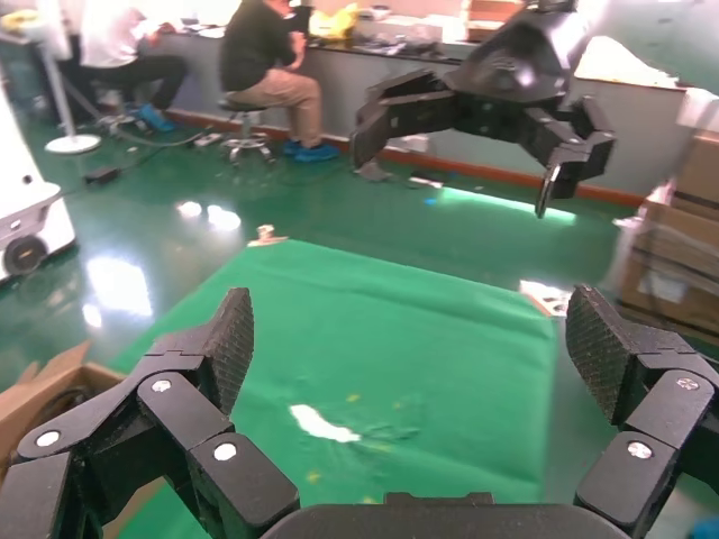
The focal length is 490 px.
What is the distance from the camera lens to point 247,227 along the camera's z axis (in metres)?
2.75

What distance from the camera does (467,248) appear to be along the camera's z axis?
2.54 m

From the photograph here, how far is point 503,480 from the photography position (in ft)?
1.80

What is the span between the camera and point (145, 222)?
2764 millimetres

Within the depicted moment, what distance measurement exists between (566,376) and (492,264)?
0.76 metres

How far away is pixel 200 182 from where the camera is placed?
128.45 inches

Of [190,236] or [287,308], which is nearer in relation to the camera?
[287,308]

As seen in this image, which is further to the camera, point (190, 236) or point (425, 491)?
point (190, 236)

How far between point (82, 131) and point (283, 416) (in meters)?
4.24

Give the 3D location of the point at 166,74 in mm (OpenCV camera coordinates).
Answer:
(-1547, -1571, 4006)

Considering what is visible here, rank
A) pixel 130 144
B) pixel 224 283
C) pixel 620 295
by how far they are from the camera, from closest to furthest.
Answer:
pixel 224 283 → pixel 620 295 → pixel 130 144

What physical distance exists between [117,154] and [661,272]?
3562 mm

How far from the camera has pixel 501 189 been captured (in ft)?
10.49

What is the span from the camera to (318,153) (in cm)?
359.6

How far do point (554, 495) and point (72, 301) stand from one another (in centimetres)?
202.4

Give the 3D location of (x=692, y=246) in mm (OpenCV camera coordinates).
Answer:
(1213, -84, 1716)

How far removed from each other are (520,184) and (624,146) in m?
0.68

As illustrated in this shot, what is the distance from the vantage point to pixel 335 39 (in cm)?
347.7

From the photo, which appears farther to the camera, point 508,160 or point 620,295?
point 508,160

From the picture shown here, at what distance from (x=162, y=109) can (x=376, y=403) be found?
13.835 feet

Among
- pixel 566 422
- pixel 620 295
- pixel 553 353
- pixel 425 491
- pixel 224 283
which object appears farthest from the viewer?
pixel 620 295

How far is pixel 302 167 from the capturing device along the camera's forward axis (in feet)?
11.46

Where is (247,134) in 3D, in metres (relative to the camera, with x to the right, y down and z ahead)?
(-0.851, -1.037, 3.791)
